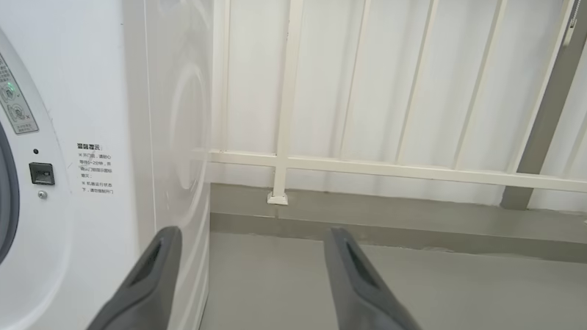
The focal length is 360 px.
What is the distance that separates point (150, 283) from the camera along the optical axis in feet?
0.259

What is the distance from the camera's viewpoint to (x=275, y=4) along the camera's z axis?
127.2 cm

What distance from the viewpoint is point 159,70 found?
372 mm

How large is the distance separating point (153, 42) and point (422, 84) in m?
1.183

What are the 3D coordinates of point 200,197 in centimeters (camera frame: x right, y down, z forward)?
(-18.0, 6.2, 67.9)

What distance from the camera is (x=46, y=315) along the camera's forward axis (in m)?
0.353

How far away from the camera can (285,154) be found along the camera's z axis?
1333mm

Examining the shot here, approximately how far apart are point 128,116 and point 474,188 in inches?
58.82

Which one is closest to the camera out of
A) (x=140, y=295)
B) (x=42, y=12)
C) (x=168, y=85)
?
(x=140, y=295)

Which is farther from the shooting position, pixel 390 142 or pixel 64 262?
pixel 390 142

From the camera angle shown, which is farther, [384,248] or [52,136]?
[384,248]

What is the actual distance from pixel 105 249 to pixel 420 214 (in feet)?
4.094

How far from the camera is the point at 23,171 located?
0.328 m

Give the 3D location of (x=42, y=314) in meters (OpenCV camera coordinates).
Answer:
(-0.282, 0.167, 0.353)

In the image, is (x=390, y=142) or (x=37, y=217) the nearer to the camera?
(x=37, y=217)

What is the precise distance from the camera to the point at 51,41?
28.1 cm

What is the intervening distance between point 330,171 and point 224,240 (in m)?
0.532

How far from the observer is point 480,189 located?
152.5 centimetres

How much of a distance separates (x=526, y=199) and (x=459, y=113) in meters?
0.459

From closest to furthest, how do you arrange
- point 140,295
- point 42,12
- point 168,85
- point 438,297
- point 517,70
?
point 140,295 → point 42,12 → point 168,85 → point 438,297 → point 517,70

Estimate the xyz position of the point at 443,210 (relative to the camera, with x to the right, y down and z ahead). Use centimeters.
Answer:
(56.7, 17.9, 145.6)

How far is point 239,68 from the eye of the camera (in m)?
1.315

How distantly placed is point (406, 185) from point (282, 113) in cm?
61.0
